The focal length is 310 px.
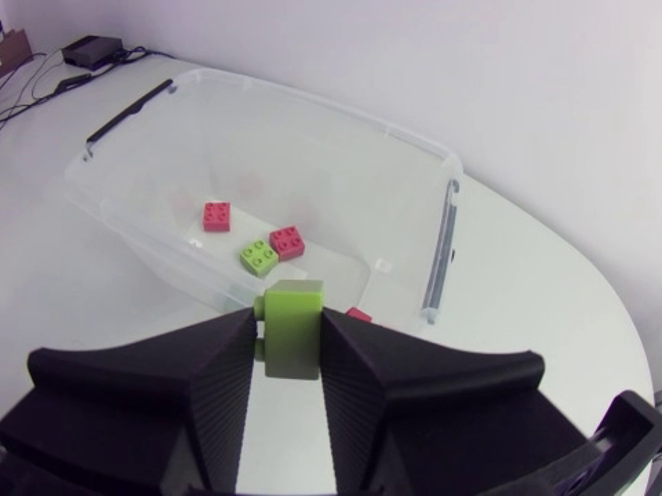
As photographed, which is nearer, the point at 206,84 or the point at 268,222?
the point at 206,84

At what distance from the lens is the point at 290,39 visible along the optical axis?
19.31 inches

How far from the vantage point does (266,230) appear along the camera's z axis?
1.263ft

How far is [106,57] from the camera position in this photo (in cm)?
57.8

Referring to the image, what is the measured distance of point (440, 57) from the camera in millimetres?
405

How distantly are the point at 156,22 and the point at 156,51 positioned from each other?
0.306ft

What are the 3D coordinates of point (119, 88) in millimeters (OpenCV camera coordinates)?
(-471, -363, 525)

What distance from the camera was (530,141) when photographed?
0.426 metres

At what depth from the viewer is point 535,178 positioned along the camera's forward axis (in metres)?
0.466

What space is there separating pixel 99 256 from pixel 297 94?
1.014 feet

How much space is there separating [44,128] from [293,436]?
2.434 feet

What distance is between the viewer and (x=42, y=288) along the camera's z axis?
0.274 metres

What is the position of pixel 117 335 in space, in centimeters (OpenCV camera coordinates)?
(-22.8, 10.0, 27.6)

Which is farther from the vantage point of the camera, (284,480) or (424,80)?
(424,80)

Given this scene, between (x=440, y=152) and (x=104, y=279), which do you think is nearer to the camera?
(x=440, y=152)

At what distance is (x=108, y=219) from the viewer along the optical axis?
16.5 cm

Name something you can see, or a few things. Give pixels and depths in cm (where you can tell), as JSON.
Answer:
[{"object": "clear plastic container", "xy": [317, 102]}, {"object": "green brick", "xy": [293, 328], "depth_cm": 9.8}]

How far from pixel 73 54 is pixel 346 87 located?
0.817m
